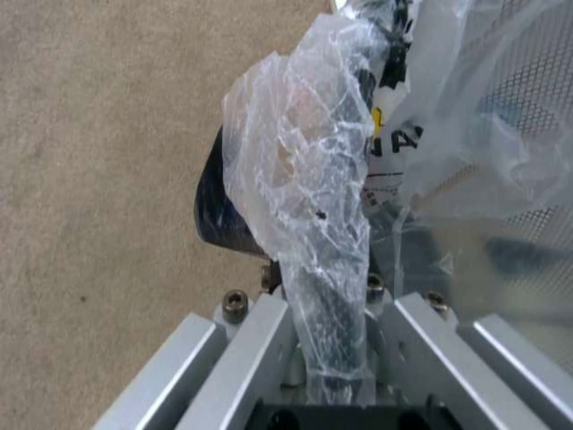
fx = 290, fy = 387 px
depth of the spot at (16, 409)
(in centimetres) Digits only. 35.5
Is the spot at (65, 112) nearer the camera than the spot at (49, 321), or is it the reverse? spot at (49, 321)
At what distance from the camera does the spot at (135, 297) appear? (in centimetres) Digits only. 41.0
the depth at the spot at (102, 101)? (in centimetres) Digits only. 46.8
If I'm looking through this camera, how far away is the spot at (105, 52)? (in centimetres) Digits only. 48.6
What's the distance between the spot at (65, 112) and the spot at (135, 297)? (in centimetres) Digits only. 25.5
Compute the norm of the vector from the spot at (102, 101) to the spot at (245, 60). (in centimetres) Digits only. 24.1
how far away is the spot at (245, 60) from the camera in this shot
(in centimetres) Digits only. 51.6
